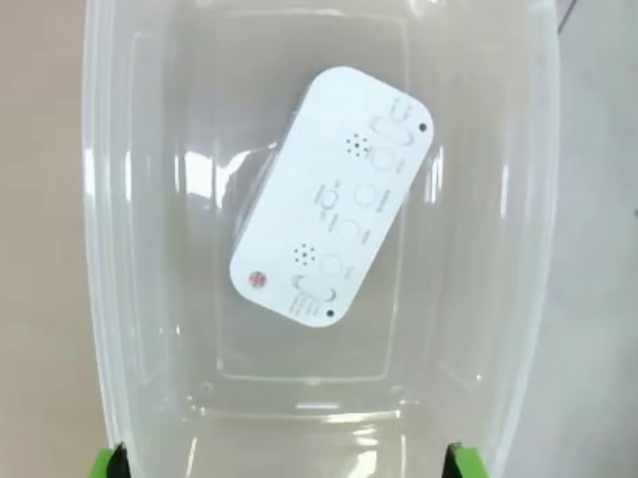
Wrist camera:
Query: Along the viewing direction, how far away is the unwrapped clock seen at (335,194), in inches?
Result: 11.6in
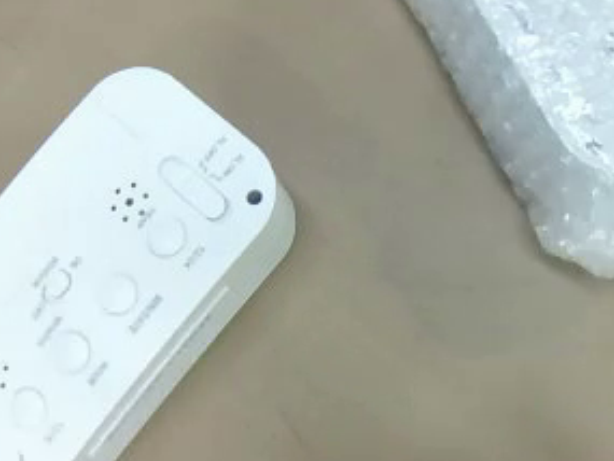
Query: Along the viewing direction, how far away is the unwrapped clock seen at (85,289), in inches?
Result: 8.5in
